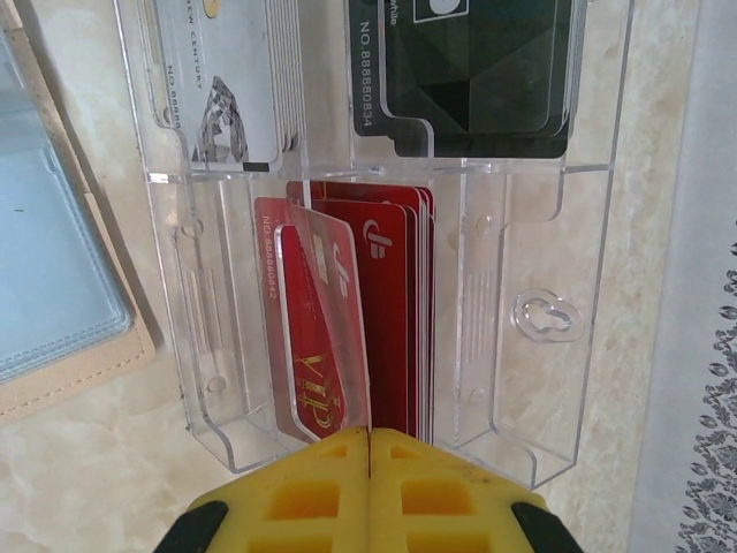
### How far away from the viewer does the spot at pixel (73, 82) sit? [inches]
5.1 inches

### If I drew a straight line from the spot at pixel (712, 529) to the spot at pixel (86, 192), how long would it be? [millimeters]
624 millimeters

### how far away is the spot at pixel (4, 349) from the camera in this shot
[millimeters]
126 millimeters

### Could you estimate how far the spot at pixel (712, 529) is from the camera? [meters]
0.469 meters

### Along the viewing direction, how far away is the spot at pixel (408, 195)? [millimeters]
114 millimeters

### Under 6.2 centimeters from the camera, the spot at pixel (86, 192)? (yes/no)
No

